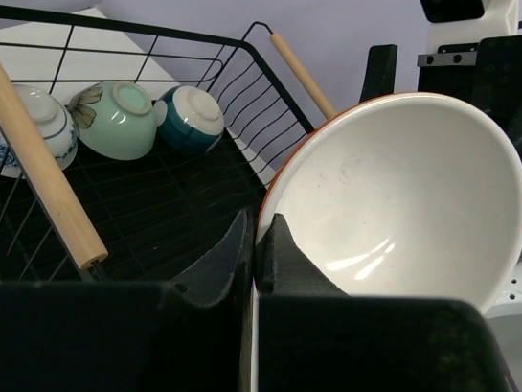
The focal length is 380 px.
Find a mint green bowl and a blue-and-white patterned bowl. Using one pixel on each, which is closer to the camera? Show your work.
Mint green bowl: at (112, 115), depth ≈ 46.8 cm
Blue-and-white patterned bowl: at (189, 115), depth ≈ 55.1 cm
Compare the depths: 46.8 < 55.1
Closer: mint green bowl
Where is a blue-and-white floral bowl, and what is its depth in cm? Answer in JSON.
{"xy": [53, 120], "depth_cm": 40.2}
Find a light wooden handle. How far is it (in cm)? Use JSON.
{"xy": [74, 226], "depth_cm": 23.0}
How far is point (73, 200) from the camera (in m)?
0.238
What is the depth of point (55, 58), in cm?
58.3
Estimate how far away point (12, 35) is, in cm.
56.2
